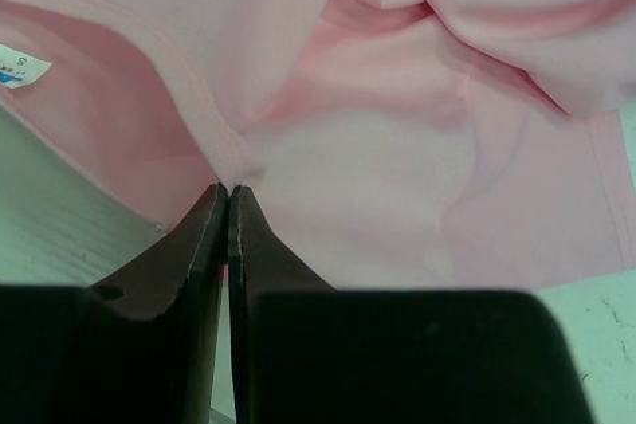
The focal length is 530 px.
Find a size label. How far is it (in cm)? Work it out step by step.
Location: (14, 69)
Edge pixels: (1, 82), (14, 49)
Size in the image = √((14 − 1)² + (82 − 49)²) = 35 px
Real size ≈ 1.5 cm
Distance = focal length × real size / size in the image = 530 × 1.5 / 35 = 22.7 cm
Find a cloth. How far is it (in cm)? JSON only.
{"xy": [387, 19], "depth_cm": 25.3}
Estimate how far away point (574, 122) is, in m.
0.268
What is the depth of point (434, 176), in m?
0.251
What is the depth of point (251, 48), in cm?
23.1
